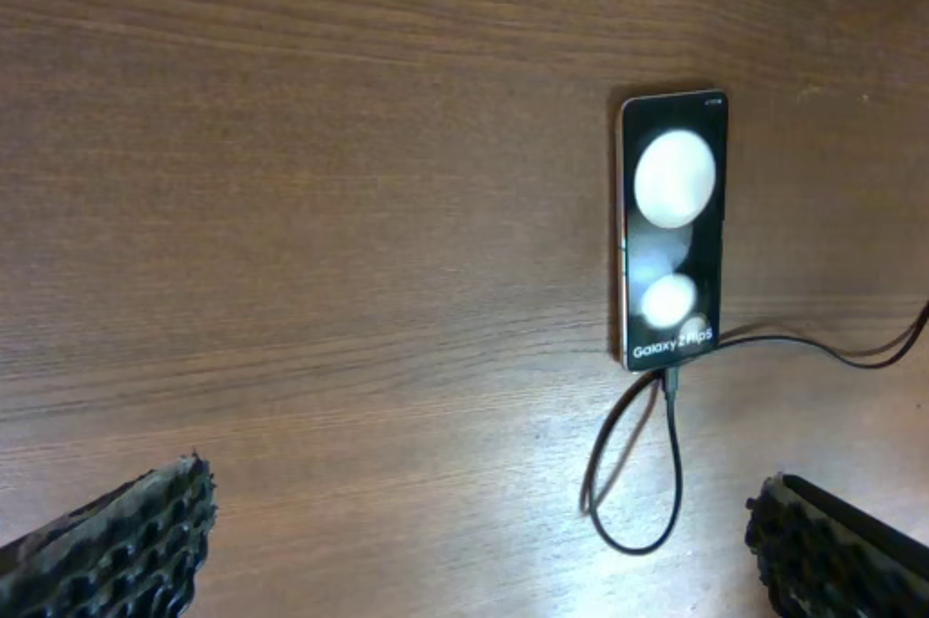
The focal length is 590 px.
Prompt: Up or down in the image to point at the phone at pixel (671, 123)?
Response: up

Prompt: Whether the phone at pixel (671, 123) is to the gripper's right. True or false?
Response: true

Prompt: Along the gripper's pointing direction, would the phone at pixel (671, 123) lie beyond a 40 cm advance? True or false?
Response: false

